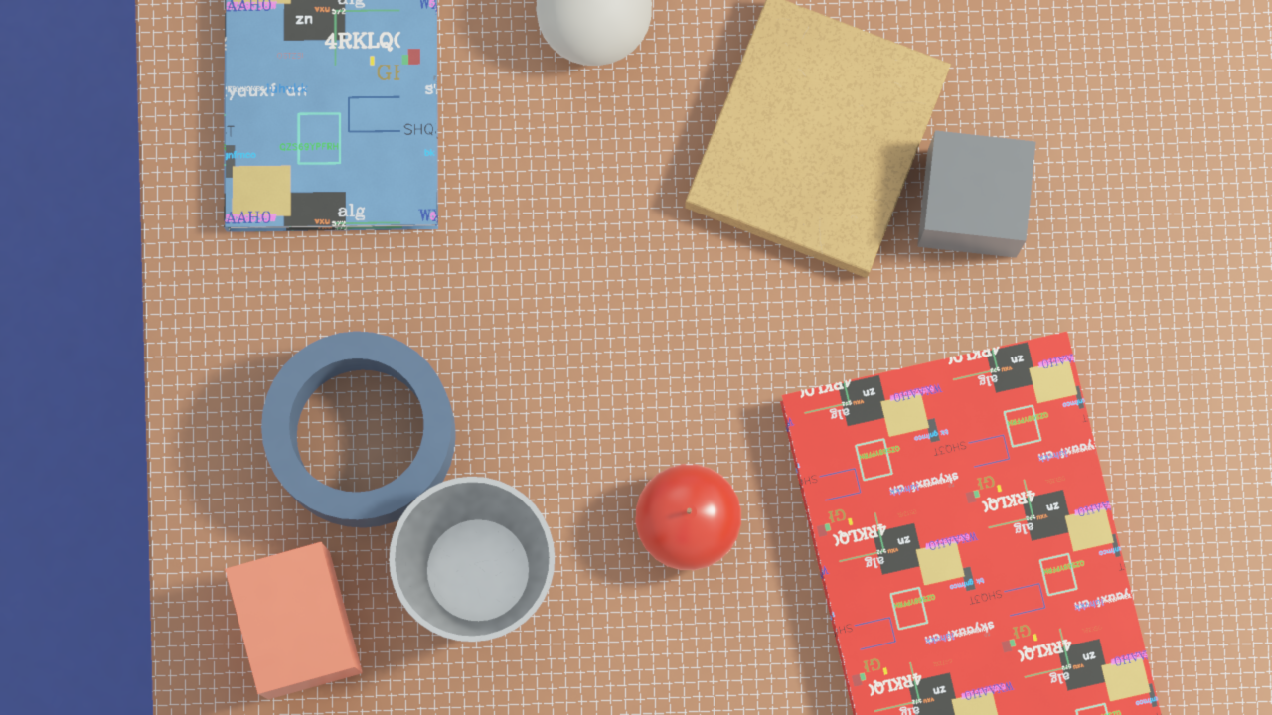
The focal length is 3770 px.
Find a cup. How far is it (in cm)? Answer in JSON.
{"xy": [471, 558], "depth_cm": 215.7}
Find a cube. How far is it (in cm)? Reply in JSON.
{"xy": [976, 194], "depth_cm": 213.2}
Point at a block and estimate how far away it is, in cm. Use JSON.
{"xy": [293, 621], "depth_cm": 209.7}
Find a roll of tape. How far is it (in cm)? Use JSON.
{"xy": [327, 366], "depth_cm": 213.3}
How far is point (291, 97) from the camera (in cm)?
218.3
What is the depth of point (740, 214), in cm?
216.5
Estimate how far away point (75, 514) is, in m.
2.919
